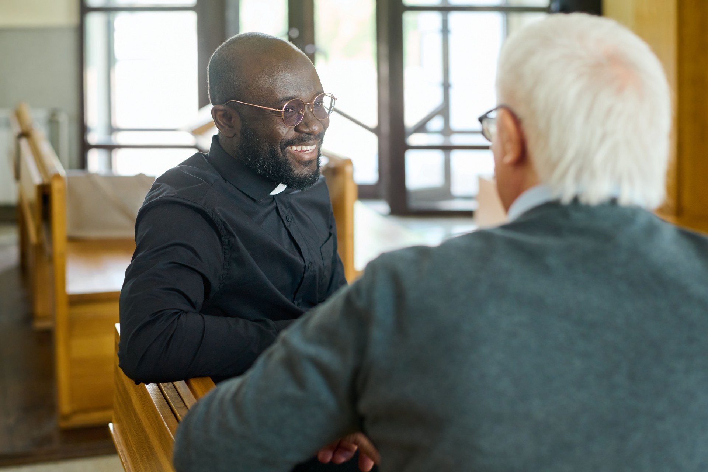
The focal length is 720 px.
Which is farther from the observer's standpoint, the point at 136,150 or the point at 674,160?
the point at 136,150

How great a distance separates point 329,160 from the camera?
7.62 ft

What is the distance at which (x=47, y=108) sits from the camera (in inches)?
247

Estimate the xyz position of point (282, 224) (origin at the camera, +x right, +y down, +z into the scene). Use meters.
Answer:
(-0.14, -0.02, 1.38)

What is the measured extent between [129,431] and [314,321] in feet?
2.42

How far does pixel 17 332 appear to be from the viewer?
137 inches

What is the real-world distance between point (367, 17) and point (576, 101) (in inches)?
246

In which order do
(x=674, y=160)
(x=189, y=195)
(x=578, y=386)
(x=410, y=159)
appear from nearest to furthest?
(x=578, y=386), (x=189, y=195), (x=674, y=160), (x=410, y=159)

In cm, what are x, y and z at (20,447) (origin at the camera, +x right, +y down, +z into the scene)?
(-108, 68, 232)

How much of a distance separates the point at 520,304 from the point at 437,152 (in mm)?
5495

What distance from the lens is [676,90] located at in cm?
392

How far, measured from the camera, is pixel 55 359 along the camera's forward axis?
8.68 ft

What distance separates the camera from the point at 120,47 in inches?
250

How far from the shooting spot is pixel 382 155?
267 inches

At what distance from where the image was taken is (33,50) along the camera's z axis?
6.21 meters

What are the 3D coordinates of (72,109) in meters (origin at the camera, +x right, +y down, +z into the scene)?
(-2.49, -1.12, 6.32)

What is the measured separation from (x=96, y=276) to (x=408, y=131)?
3.82 m

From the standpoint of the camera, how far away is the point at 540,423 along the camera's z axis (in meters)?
0.61

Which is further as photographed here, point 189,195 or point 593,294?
point 189,195

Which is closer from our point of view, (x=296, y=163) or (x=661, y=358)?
(x=661, y=358)

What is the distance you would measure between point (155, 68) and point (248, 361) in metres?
5.73

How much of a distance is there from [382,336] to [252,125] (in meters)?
0.82

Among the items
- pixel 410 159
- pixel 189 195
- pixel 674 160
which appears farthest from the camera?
pixel 410 159
